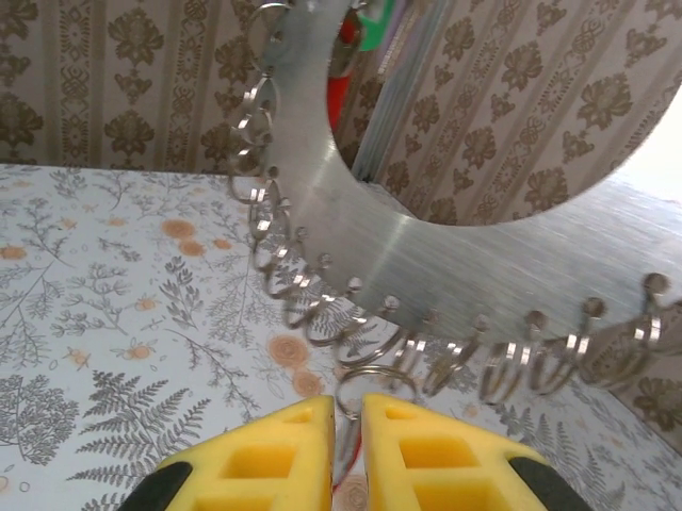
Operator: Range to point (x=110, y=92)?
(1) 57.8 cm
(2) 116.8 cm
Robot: (1) 57.8 cm
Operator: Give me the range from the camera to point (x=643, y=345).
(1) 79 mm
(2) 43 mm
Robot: (1) 79 mm
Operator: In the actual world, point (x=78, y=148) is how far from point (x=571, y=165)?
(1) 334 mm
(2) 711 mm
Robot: (2) 711 mm
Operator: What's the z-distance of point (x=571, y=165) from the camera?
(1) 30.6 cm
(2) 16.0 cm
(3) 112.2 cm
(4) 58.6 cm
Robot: (4) 58.6 cm
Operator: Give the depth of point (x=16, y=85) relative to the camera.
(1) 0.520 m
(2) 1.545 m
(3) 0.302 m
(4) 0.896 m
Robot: (1) 0.520 m
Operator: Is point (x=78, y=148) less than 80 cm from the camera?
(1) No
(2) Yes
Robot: (2) Yes
